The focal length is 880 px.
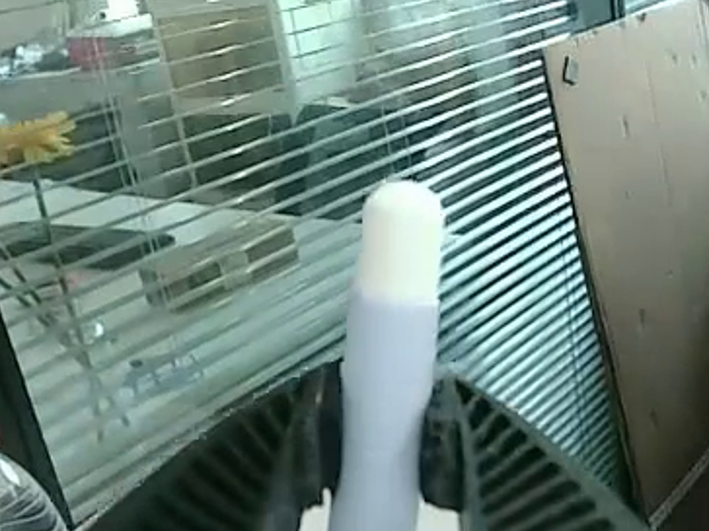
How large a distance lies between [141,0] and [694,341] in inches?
42.18

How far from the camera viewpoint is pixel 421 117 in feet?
3.44

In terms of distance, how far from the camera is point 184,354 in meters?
0.86

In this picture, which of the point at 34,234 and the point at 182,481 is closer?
the point at 182,481

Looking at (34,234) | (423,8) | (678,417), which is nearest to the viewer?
(34,234)

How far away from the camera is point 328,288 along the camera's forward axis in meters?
0.98

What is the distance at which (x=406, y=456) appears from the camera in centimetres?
13.3

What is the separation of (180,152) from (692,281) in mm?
949

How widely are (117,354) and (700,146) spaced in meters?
1.02

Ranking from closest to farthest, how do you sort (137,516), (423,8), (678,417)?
(137,516) → (423,8) → (678,417)

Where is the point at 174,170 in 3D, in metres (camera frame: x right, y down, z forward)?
(-0.167, -0.089, 0.828)

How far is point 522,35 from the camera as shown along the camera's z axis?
116.2 cm

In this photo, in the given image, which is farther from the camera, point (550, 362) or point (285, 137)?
point (550, 362)

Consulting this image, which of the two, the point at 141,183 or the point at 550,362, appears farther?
the point at 550,362

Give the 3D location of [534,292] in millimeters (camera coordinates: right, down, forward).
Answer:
(257, 39, 1236)

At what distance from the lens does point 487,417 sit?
12.2 centimetres

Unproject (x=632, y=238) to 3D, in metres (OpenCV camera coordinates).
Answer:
(0.411, -0.040, 1.278)

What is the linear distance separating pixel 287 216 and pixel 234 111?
0.410ft

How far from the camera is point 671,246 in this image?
1.36 metres

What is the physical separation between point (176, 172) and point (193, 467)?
74.2 centimetres

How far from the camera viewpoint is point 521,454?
0.372 ft

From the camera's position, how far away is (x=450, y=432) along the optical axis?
0.395ft

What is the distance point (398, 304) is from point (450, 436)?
21 millimetres
